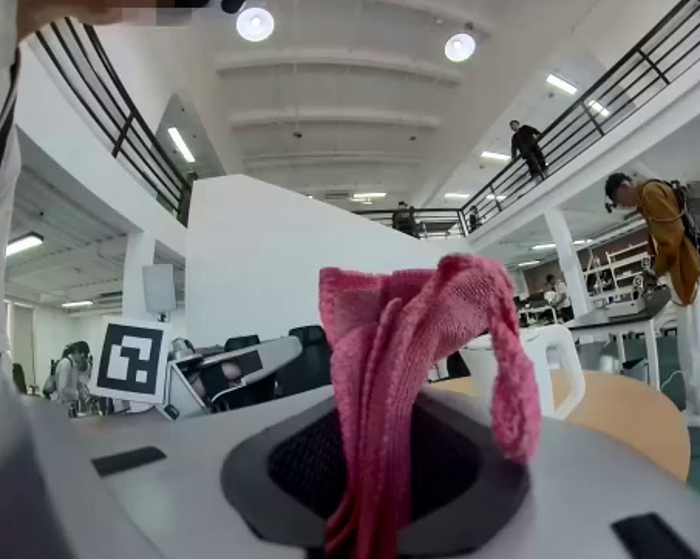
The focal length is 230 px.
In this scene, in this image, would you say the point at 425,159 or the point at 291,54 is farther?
the point at 425,159

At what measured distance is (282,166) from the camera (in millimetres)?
5371

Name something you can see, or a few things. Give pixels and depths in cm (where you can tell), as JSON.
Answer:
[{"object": "cloth", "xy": [399, 343], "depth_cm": 8.1}, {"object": "kettle", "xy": [557, 374]}]

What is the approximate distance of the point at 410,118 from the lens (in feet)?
14.51

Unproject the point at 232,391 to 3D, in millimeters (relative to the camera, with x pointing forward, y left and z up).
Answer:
(190, 104, -98)

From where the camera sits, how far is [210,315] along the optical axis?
2699mm

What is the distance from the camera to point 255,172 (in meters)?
5.47

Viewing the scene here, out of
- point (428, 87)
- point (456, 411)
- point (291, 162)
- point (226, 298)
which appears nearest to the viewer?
point (456, 411)

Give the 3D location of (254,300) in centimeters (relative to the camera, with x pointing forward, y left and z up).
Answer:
(275.4, 114.7, -25.5)

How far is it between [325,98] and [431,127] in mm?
2579

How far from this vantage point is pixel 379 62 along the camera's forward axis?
3.21 meters

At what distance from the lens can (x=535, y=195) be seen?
291.5 cm

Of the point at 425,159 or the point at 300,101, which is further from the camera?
the point at 425,159

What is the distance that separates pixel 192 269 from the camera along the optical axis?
2.83 metres

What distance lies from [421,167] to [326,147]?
2665mm

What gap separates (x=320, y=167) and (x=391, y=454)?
625.0cm

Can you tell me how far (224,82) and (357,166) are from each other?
354.4 centimetres

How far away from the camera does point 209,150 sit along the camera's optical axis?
3.73 meters
